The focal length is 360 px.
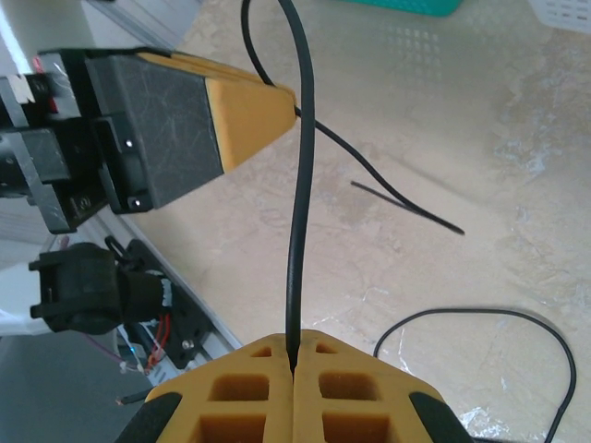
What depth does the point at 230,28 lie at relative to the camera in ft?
1.742

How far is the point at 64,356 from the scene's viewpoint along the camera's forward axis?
21.87 inches

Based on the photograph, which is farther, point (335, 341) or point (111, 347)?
point (111, 347)

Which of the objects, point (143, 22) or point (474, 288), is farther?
point (143, 22)

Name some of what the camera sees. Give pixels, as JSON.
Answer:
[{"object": "black cable", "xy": [301, 185]}]

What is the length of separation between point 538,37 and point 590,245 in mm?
184

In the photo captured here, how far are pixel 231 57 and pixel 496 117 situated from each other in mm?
361

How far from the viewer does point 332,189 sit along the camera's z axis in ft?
1.272

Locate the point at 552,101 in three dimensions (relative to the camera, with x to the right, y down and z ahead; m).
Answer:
(0.215, -0.097, 0.299)

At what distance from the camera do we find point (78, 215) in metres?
0.145

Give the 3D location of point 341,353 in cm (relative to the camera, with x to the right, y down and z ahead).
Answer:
(1.0, 2.9, 7.9)

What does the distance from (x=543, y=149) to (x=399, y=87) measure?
14.6 cm

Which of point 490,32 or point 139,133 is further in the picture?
point 490,32

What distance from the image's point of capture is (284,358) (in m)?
0.077

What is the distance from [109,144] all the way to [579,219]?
1.050ft

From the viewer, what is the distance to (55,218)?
0.139 meters

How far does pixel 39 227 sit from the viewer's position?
2.119 ft

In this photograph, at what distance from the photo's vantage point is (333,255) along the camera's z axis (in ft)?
1.218
